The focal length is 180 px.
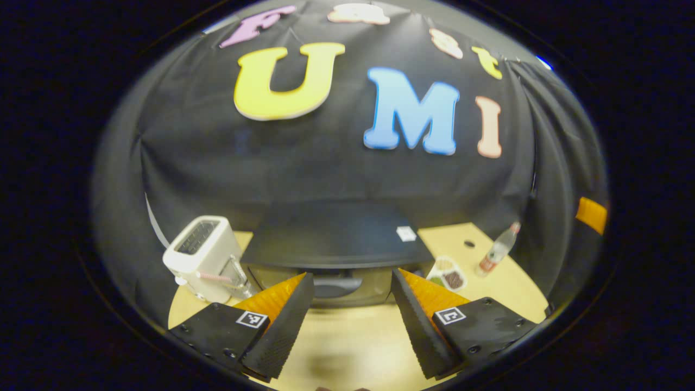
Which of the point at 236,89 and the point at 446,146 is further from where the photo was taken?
the point at 446,146

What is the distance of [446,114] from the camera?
0.488 metres

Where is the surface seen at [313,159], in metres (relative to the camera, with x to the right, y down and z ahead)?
(-0.107, -0.138, 0.512)

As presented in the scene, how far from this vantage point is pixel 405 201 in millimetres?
638

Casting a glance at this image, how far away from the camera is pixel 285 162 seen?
0.500 meters

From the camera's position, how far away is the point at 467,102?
0.463 metres

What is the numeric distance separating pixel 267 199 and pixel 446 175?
0.678m

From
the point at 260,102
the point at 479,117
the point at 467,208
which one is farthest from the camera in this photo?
the point at 467,208

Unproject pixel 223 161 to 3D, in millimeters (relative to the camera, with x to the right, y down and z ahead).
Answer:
(-411, -144, 453)

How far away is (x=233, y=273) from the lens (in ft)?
1.022

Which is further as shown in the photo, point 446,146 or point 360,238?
point 446,146

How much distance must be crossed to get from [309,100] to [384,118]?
23.7 cm

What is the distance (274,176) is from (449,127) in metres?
0.648

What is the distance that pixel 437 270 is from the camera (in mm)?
417

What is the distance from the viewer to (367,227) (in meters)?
0.343

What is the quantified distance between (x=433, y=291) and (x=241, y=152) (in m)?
0.586

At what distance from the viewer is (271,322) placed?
0.064 meters

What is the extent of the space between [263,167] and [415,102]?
55.2 centimetres

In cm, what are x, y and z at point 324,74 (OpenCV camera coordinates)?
(-7.0, -42.5, 38.6)

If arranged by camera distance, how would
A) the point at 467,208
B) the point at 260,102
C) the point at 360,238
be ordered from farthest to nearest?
1. the point at 467,208
2. the point at 260,102
3. the point at 360,238

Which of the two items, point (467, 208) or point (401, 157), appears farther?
point (467, 208)

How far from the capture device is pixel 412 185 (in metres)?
0.609

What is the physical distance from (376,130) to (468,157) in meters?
0.425
